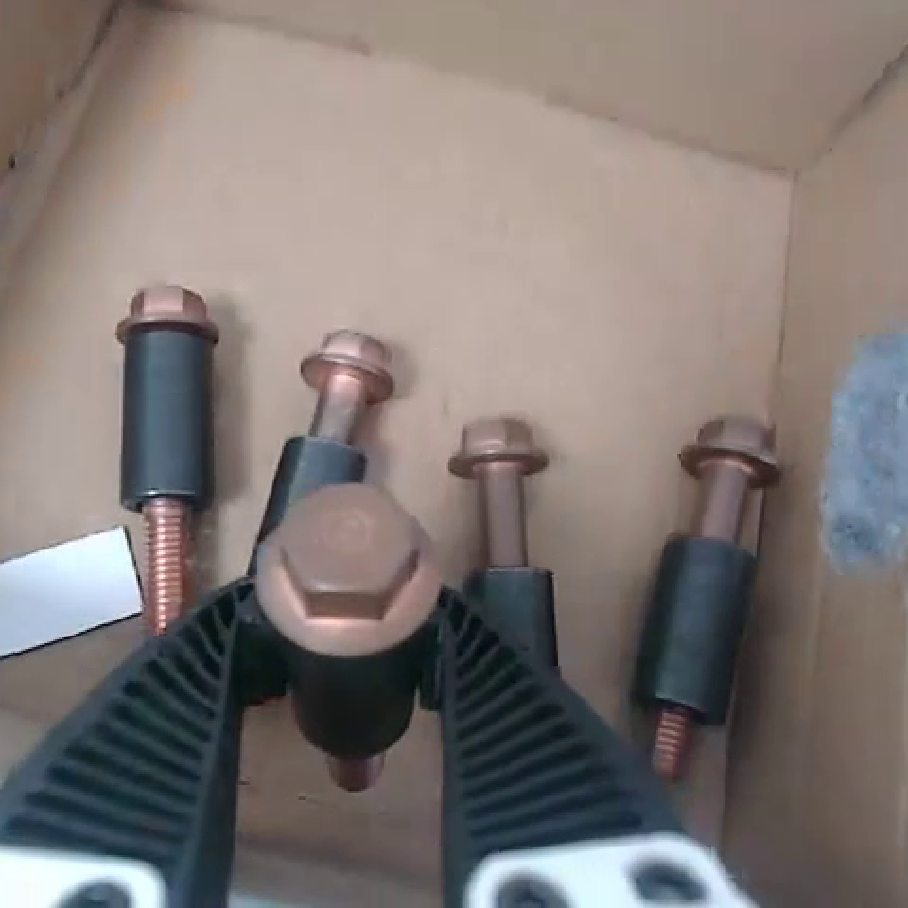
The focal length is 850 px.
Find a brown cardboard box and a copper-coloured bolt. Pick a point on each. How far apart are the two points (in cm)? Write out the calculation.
Brown cardboard box: pixel (392, 171), depth ≈ 21.1 cm
Copper-coloured bolt: pixel (347, 369), depth ≈ 17.5 cm
Gap across the image ≈ 5.3 cm
Depth gap = 21.1 − 17.5 = 3.6 cm
Distance = √(gap across the image² + depth gap²) = √(5.3² + 3.6²) = 6.4 cm
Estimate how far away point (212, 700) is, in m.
0.10
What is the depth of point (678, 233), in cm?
21.5
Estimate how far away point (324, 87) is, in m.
0.22
